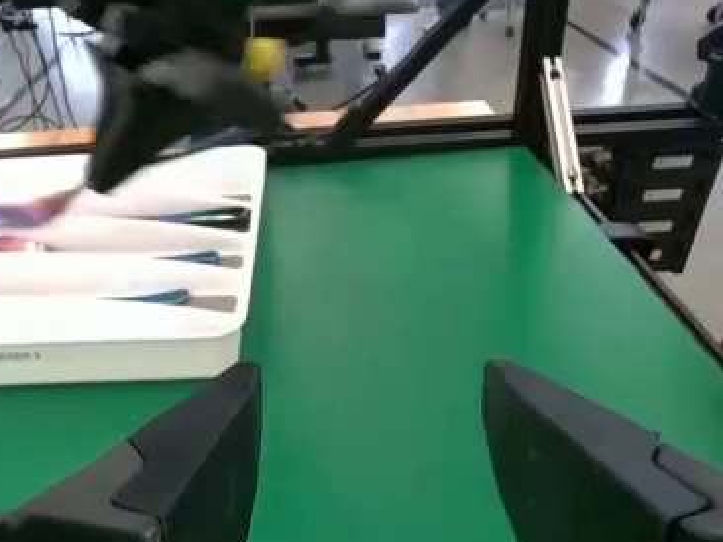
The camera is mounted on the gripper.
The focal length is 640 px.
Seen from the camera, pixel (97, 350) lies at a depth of 40.9 centimeters.
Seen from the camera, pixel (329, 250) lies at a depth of 57.8 centimeters.
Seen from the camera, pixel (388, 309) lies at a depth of 50.3 centimeters.
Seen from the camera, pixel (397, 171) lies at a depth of 71.4 centimeters.
